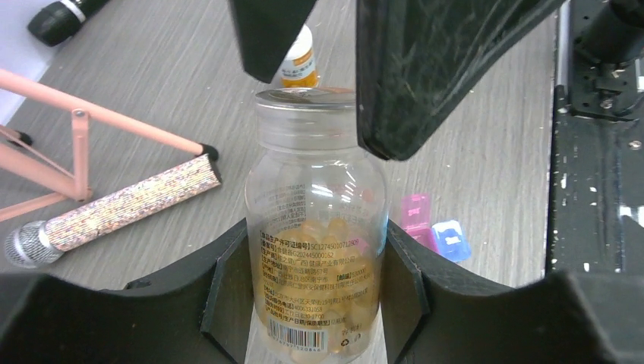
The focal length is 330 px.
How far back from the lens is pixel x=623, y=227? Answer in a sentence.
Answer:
Relative to the camera, pixel x=623, y=227 sits at a depth of 32.9 centimeters.
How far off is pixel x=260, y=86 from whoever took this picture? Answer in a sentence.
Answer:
Looking through the camera, pixel x=260, y=86 is about 44.1 centimeters away.
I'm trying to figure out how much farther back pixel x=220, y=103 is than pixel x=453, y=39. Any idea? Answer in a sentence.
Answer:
The front-to-back separation from pixel x=453, y=39 back to pixel x=220, y=103 is 38.0 centimeters.
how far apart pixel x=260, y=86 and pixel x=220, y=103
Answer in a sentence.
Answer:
The estimated distance from pixel x=220, y=103 to pixel x=260, y=86 is 5.8 centimeters.
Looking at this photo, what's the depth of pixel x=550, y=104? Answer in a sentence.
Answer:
The scene depth at pixel x=550, y=104 is 39.4 centimeters.
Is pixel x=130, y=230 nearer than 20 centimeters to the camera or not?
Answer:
Nope.
